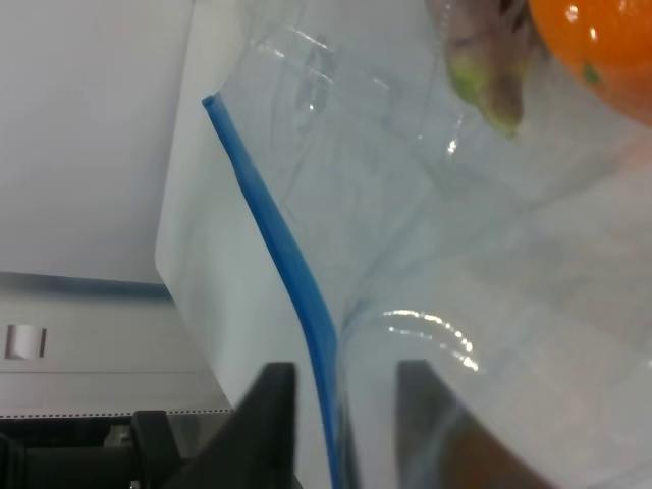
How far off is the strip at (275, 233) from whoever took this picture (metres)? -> 0.452 m.
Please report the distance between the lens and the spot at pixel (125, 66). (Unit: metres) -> 0.729 m.
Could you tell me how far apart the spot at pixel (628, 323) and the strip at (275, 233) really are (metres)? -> 0.294 m.
